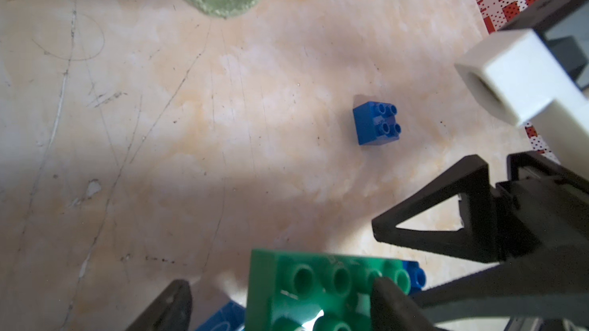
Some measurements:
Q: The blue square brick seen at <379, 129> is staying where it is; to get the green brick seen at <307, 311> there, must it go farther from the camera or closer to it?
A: Farther.
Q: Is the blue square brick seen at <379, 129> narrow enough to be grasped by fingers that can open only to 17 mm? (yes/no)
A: No.
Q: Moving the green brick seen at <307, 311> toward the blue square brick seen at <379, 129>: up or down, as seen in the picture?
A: Up.
